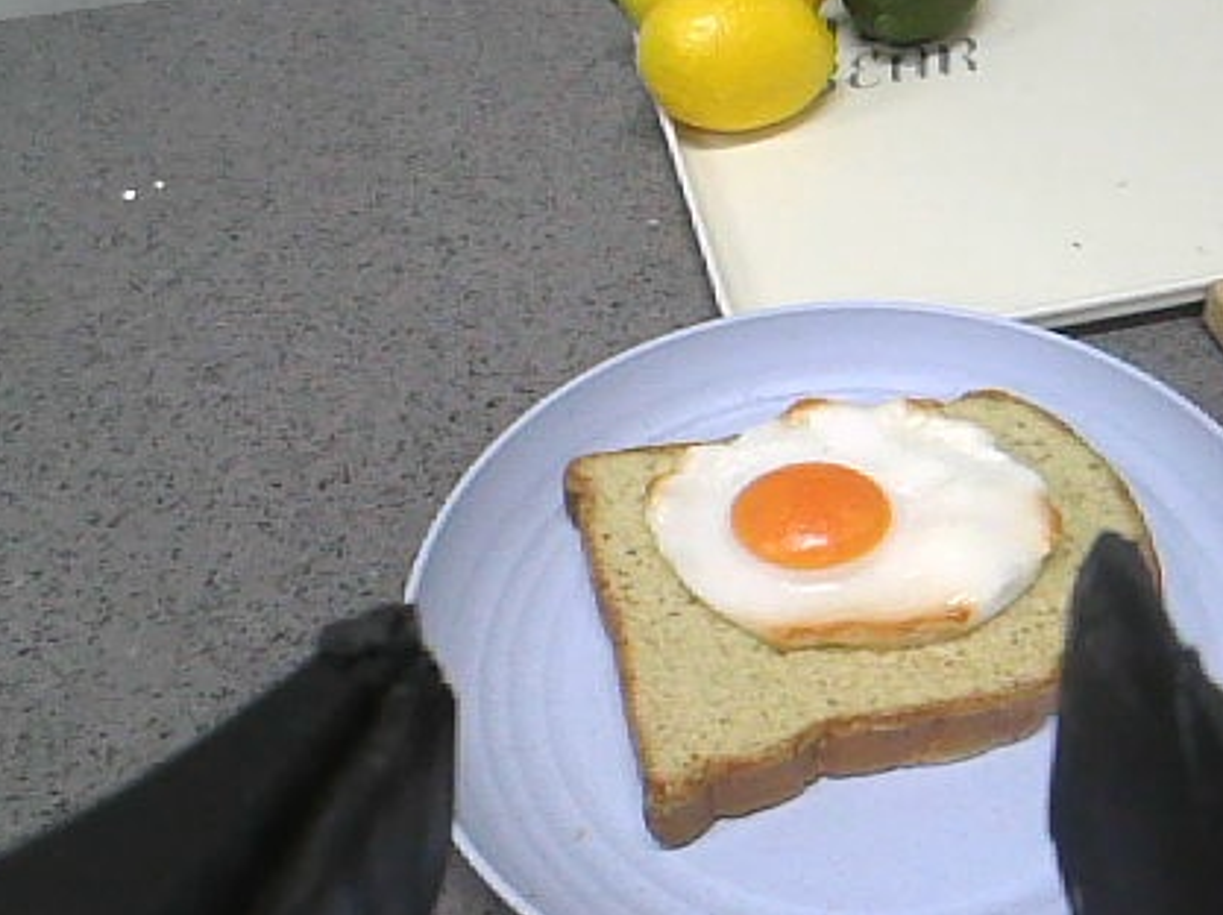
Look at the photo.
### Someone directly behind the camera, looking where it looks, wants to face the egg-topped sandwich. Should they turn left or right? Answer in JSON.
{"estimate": "right"}

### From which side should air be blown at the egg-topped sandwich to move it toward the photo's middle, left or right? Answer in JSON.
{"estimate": "right"}

